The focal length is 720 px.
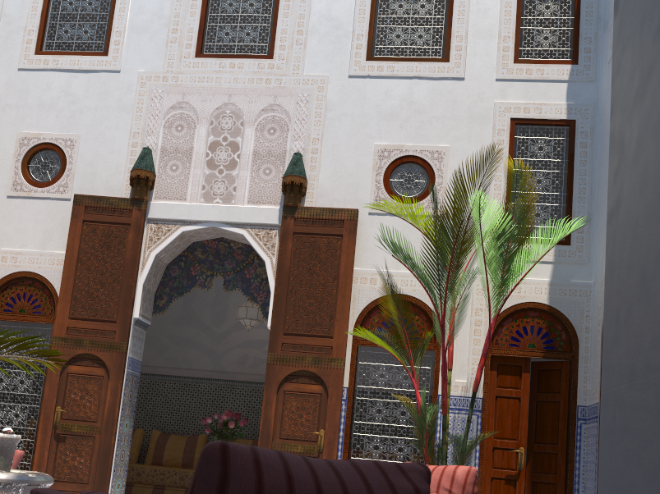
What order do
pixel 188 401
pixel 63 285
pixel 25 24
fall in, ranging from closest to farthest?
pixel 63 285 < pixel 25 24 < pixel 188 401

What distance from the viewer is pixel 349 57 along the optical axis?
5.92 meters

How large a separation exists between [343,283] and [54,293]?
2.28 meters

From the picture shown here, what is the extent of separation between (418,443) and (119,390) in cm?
228

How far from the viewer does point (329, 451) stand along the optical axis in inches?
195

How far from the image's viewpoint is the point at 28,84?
6.20m

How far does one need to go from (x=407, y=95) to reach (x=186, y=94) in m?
1.76

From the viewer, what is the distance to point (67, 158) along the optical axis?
595cm

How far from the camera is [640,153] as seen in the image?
0.50 meters

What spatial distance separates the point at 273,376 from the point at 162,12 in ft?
10.5

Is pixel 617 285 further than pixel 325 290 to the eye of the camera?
No

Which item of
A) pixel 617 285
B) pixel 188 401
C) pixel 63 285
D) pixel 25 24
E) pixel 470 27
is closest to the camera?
pixel 617 285

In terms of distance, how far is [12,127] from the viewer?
6.10 m

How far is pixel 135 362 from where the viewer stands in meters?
5.52

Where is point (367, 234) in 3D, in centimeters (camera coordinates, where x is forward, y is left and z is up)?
(548, -28, 9)

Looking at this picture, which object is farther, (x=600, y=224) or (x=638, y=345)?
(x=600, y=224)

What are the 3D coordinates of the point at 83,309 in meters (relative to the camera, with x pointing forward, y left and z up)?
(5.45, 1.88, -0.48)

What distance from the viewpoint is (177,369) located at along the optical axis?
769 cm

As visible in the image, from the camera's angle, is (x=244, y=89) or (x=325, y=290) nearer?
(x=325, y=290)

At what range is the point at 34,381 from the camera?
25.7ft

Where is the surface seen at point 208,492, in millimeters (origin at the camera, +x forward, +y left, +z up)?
(1183, 208, -418)

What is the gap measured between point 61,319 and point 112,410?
0.81m

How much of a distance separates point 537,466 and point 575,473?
270mm
